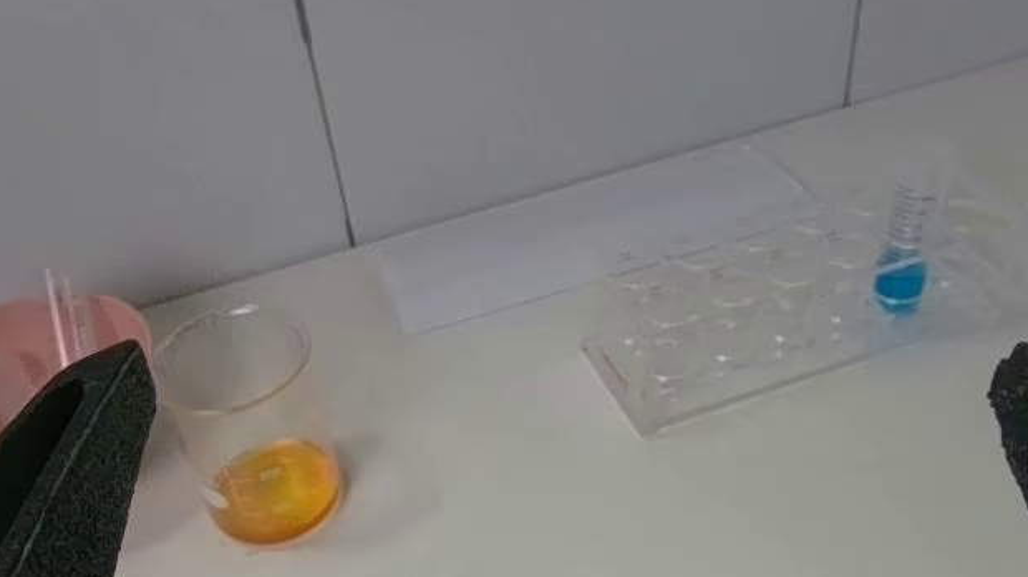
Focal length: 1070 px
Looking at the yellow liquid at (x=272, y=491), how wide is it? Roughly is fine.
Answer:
roughly 70 millimetres
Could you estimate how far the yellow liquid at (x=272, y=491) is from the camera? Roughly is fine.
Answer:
roughly 556 millimetres
